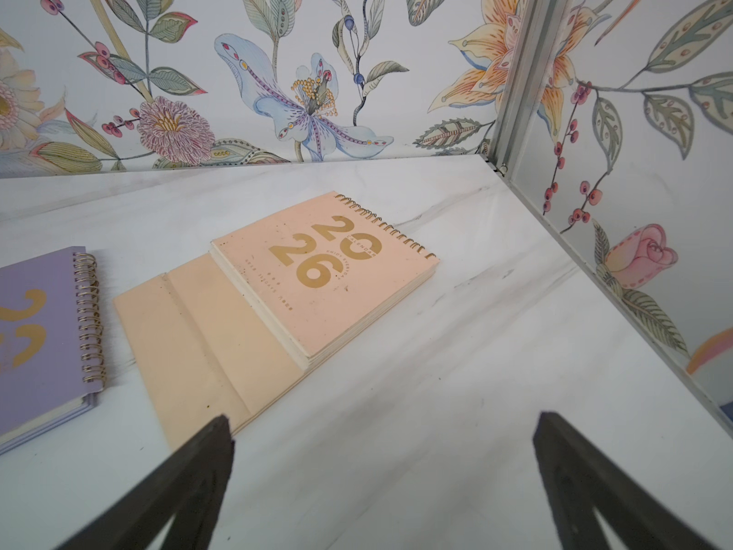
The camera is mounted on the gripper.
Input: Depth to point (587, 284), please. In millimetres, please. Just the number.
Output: 271
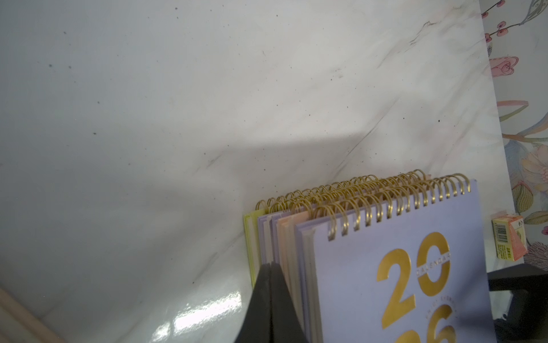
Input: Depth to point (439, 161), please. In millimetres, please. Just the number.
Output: 291
